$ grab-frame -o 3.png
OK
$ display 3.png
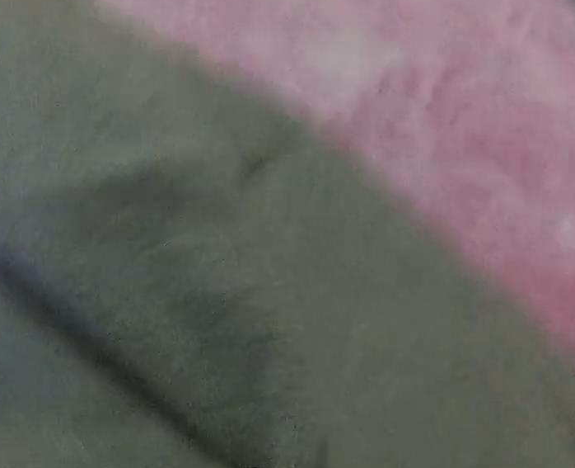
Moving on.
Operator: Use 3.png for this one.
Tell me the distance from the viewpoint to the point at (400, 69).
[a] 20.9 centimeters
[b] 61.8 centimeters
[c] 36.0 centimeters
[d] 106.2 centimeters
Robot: c
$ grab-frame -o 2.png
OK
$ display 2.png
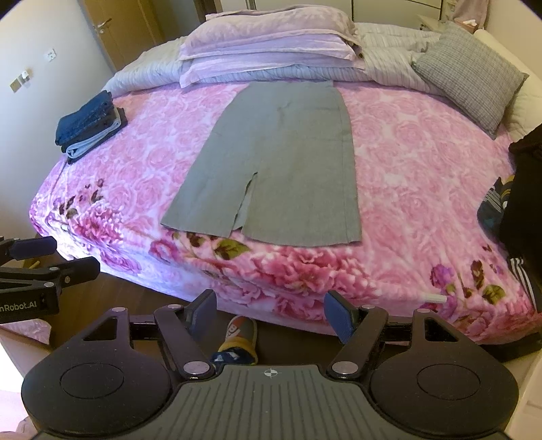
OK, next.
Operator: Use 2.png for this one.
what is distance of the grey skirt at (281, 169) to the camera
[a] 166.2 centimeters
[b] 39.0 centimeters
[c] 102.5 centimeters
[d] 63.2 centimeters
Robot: d
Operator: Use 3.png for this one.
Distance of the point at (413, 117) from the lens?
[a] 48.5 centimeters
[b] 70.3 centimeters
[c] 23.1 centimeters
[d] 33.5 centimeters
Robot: d
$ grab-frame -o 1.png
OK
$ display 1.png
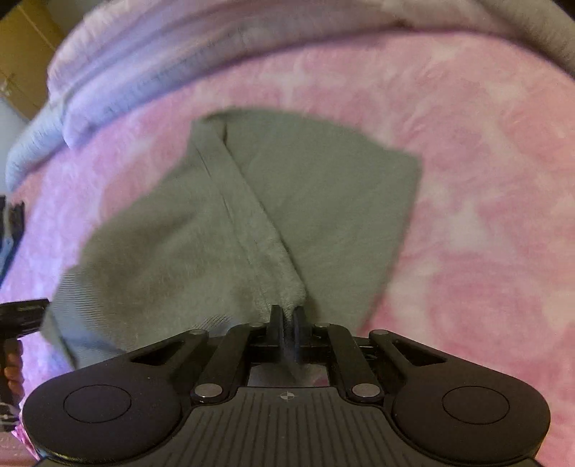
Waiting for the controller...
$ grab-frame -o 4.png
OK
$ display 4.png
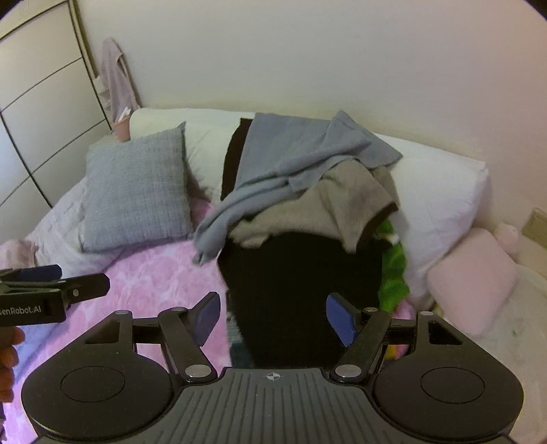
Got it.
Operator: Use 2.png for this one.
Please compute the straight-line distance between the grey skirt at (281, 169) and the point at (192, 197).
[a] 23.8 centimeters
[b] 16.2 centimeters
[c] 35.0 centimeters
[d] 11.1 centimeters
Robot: a
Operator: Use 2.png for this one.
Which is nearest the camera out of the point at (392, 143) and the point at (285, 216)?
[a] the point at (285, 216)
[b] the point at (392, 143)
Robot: a
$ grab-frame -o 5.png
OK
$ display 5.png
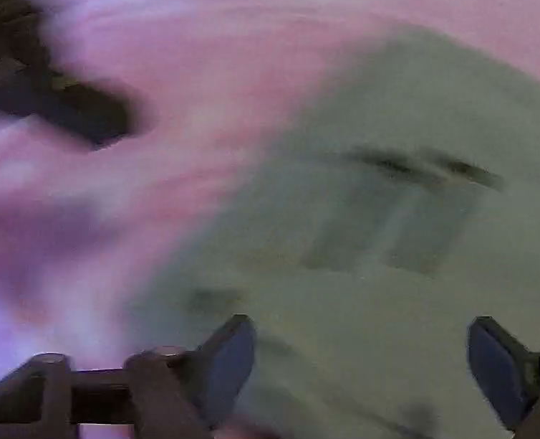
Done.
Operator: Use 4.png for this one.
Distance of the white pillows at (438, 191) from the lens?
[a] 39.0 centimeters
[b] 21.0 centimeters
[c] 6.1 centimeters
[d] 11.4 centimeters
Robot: a
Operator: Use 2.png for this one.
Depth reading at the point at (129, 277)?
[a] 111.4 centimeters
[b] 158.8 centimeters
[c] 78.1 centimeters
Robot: c
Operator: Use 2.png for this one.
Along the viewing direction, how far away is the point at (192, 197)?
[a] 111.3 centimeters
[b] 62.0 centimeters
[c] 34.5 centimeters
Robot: b
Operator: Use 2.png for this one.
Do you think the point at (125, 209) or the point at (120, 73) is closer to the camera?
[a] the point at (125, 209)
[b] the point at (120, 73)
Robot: a
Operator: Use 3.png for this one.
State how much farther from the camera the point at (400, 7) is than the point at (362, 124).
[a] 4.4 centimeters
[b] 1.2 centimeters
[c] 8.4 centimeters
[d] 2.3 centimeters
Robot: c
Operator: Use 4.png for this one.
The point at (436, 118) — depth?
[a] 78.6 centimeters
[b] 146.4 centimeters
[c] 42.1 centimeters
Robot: c
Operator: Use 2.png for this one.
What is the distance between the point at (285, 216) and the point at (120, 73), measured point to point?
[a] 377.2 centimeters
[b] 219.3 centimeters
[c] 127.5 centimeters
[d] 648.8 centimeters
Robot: c
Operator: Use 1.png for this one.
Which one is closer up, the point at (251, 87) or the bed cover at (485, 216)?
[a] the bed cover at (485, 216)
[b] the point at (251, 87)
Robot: a
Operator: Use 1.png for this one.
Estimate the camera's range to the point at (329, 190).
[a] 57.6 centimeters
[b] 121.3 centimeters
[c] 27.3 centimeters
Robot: c
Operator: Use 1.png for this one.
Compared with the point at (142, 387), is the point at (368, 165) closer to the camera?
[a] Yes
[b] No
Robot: b
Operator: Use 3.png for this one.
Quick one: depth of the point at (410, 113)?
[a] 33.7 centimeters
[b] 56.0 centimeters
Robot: a
